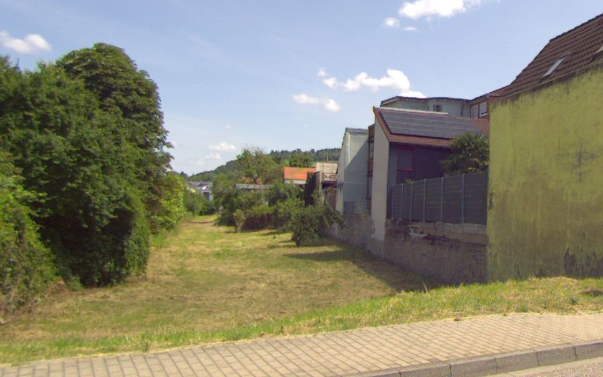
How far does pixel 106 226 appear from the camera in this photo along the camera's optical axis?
2583 centimetres

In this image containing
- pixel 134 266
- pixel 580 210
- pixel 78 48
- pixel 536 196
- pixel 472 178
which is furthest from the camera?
pixel 78 48

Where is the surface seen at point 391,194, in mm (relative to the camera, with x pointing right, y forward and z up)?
(5238, 35172, -329)

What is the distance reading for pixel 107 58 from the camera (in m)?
37.2

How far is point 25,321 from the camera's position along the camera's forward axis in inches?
562

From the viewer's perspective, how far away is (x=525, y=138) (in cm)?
1693

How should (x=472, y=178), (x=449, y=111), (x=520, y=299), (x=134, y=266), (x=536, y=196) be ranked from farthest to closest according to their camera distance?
1. (x=449, y=111)
2. (x=134, y=266)
3. (x=472, y=178)
4. (x=536, y=196)
5. (x=520, y=299)

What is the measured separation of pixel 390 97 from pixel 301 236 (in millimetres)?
13457

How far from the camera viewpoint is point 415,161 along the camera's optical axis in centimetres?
3575

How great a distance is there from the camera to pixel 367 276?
83.5 feet

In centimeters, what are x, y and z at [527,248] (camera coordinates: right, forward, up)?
(639, 1661, -162)

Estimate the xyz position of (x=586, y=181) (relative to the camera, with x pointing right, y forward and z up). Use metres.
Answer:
(6.71, 13.63, 0.15)

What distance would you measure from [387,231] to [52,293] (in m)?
18.1

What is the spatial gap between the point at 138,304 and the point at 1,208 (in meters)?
5.48

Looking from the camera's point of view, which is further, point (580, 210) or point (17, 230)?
point (17, 230)

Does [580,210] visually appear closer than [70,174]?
Yes

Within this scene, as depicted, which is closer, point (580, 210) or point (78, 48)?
point (580, 210)

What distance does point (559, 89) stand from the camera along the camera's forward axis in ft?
49.5

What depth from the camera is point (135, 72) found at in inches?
1496

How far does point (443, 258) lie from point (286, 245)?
67.0 ft

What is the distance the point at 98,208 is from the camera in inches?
924

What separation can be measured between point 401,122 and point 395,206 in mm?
5701

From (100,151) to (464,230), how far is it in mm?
13075
